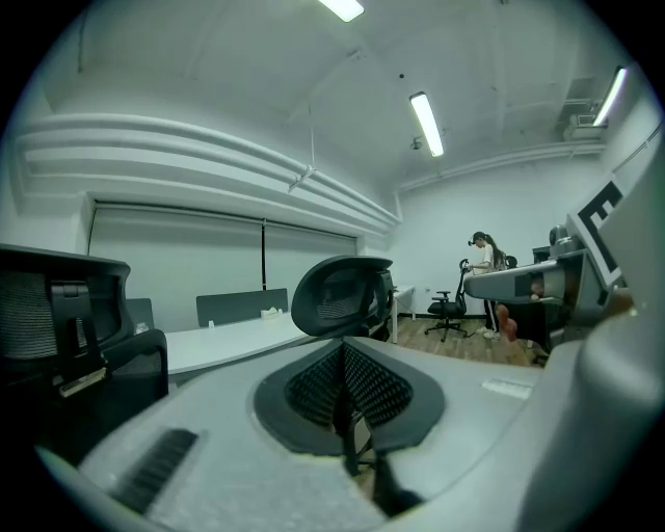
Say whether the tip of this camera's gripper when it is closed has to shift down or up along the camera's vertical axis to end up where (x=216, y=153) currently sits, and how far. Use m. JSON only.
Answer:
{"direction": "up", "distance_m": 0.856}

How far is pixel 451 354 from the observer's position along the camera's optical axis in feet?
4.84

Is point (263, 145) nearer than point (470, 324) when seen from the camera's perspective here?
Yes

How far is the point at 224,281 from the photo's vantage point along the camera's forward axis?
1.31m

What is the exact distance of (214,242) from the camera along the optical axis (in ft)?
4.15

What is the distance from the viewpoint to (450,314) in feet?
6.05

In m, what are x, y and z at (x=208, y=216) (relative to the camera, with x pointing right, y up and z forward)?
(-1.194, 0.455, 1.221)

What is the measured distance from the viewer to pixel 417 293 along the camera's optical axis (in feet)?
8.98

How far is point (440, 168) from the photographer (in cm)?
232.7

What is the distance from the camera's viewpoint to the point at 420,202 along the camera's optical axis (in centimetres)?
272.0

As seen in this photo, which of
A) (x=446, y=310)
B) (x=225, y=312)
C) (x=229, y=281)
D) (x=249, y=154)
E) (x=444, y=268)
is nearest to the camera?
(x=249, y=154)

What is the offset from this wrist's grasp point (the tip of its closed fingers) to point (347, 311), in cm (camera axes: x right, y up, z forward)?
(2.3, -5.6, 24.8)

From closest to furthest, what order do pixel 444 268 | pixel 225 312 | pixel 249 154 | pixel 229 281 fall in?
1. pixel 249 154
2. pixel 225 312
3. pixel 229 281
4. pixel 444 268

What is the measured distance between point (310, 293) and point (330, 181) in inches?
55.33

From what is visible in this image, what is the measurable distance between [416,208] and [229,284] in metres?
3.25

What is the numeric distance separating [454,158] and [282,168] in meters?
2.99

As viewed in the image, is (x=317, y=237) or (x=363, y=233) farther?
(x=363, y=233)

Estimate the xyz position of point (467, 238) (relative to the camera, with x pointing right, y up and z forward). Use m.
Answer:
(2.269, 0.448, 2.199)

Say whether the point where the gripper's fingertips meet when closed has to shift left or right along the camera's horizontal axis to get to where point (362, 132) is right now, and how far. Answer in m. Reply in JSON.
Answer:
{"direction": "right", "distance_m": 0.396}

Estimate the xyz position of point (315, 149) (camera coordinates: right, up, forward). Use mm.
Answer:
(-267, 1631, 1914)

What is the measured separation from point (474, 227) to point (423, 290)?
4.755 feet

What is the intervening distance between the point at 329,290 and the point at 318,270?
57 mm

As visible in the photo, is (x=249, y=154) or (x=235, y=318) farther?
(x=235, y=318)

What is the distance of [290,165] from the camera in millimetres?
1111

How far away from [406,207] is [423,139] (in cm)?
129.5

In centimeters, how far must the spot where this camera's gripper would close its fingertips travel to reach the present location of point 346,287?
24.7

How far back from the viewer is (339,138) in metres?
1.97
